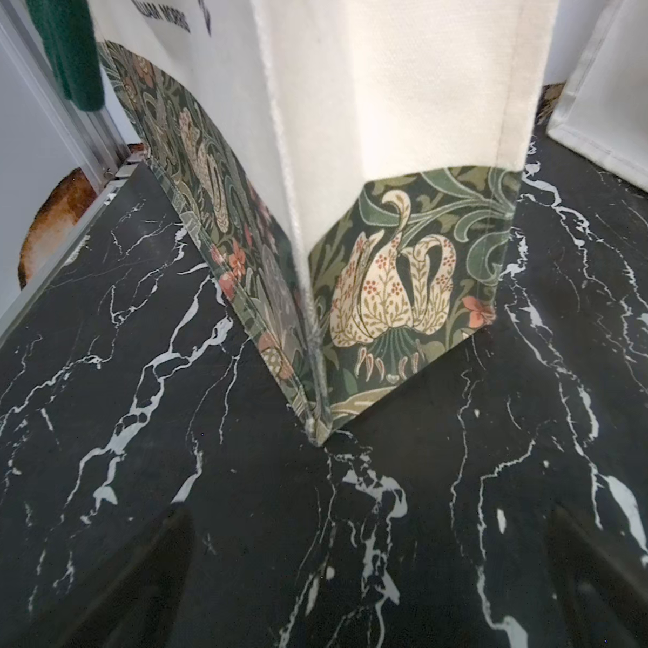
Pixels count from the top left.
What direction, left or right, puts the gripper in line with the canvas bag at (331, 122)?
left
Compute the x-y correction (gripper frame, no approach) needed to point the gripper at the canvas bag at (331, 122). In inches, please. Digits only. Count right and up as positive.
-0.4, 3.4
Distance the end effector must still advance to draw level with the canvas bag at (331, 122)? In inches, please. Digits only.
1.8
